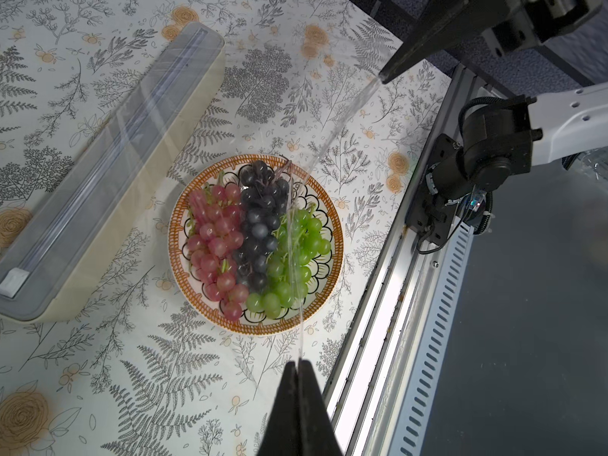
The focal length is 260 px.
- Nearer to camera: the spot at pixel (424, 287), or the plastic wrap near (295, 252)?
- The plastic wrap near (295, 252) is nearer the lens.
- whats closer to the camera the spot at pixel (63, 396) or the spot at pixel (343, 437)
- It looks like the spot at pixel (63, 396) is nearer.
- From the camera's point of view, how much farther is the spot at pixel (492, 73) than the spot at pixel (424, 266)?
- Roughly 171 millimeters.
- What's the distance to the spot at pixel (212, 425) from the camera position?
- Roughly 262 millimeters from the viewpoint.
